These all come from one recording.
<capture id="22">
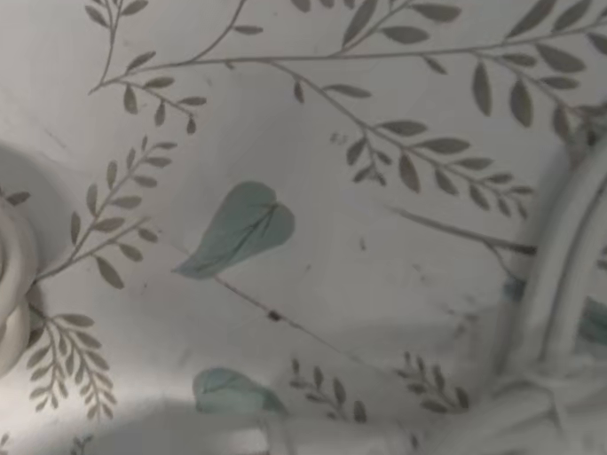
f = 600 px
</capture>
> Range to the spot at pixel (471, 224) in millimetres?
170
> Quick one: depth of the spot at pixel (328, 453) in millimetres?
156
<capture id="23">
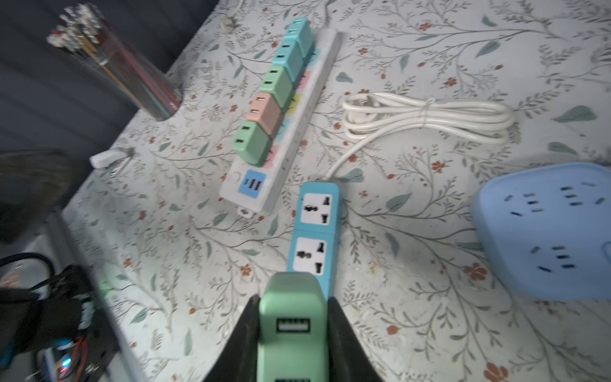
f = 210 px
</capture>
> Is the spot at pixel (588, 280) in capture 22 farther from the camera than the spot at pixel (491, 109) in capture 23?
No
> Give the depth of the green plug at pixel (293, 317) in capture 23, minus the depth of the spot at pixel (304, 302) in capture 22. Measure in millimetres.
-82
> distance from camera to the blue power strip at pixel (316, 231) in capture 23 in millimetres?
239
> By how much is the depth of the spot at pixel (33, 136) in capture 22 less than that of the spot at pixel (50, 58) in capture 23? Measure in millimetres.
262
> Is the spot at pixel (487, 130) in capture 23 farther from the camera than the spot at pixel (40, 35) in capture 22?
Yes
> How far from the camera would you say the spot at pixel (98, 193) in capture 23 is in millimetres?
468
